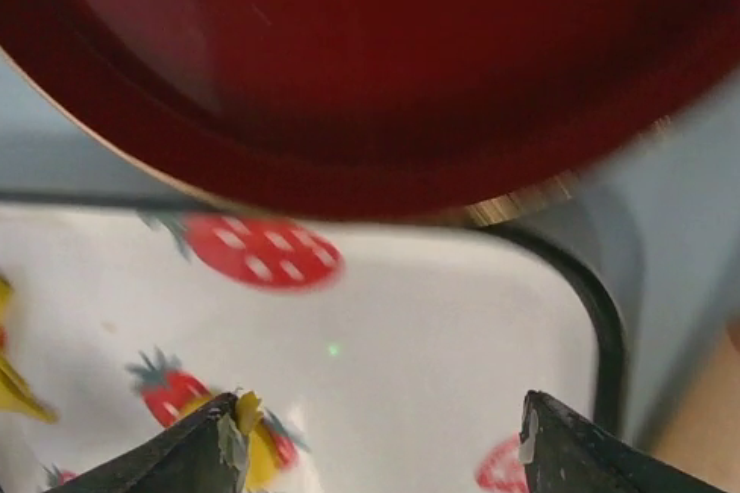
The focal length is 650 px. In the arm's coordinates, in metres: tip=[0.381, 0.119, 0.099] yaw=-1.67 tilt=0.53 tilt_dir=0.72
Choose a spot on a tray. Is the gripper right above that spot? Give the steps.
Tray: pixel (390, 328)
Going straight down, the gripper lands at: (478, 268)
Offset right in the image ≈ -0.032 m
Offset up in the image ≈ -0.032 m
Image right, in the arm's axes = (cos(yaw), sin(yaw)) = (cos(-1.67), sin(-1.67)) = (-0.099, -0.995)
Image up, in the arm's axes = (-sin(yaw), cos(yaw)) = (0.995, -0.099)
Move = offset right × image right + offset up × image up = -0.032 × (-0.099, -0.995) + (-0.032) × (0.995, -0.099) = (-0.029, 0.035) m
Goal = tip + move = (0.381, 0.119) + (-0.029, 0.035) = (0.352, 0.154) m
Length of the move = √((-0.029)² + 0.035²) = 0.045 m
Lined up (within 0.02 m)? 0.045 ≥ 0.02, so no
